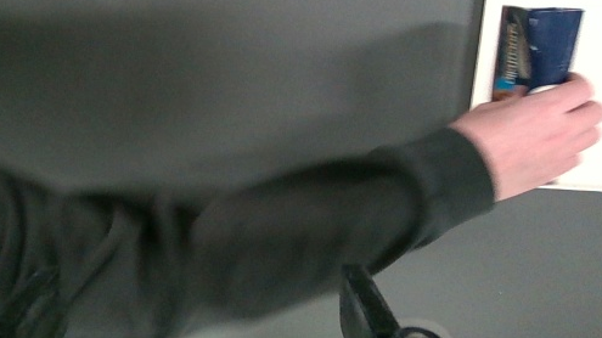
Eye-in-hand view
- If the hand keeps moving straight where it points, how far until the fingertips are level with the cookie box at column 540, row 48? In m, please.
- 0.252 m along the approach axis.
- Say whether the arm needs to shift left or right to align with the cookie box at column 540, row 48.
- Hmm, right.
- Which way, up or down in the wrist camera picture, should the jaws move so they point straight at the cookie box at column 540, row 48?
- Move the hand up.
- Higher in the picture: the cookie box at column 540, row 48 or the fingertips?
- In the picture, the cookie box at column 540, row 48 appears higher than the fingertips.
